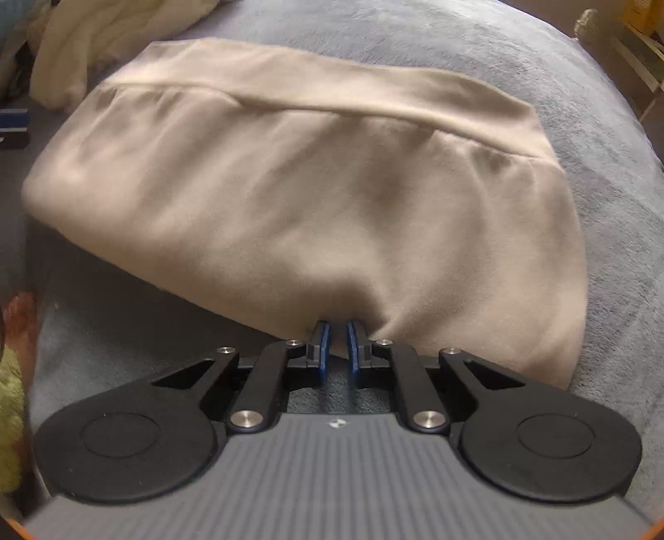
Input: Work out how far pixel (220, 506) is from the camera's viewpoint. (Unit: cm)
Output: 3.3 cm
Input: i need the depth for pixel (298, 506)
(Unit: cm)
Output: 3.6 cm
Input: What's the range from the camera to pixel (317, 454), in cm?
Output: 4.7 cm
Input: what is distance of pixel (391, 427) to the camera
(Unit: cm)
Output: 5.5 cm
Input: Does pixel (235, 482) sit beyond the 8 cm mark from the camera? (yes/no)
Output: No
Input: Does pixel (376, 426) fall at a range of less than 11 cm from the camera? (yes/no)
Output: Yes
